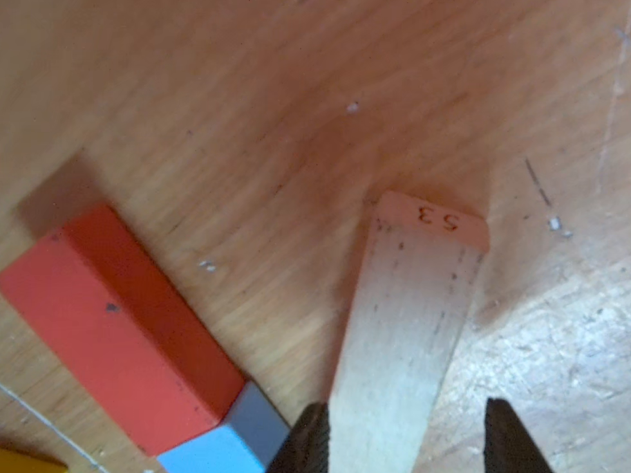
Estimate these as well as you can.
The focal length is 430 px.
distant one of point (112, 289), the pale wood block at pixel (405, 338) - Point (112, 289)
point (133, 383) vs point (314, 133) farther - Point (133, 383)
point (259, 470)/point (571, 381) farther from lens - Point (259, 470)
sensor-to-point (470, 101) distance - 0.085 m
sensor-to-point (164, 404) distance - 0.132 m
